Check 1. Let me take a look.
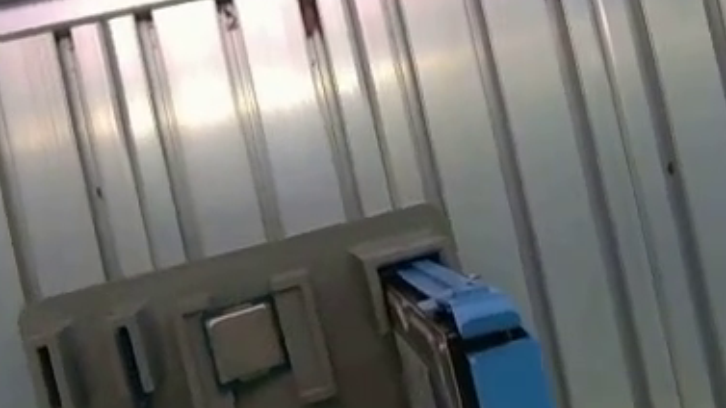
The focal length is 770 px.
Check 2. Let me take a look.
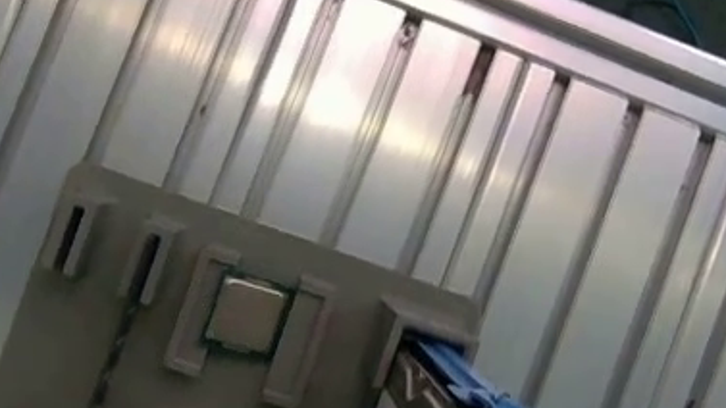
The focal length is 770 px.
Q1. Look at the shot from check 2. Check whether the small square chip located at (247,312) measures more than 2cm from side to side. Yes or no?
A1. yes

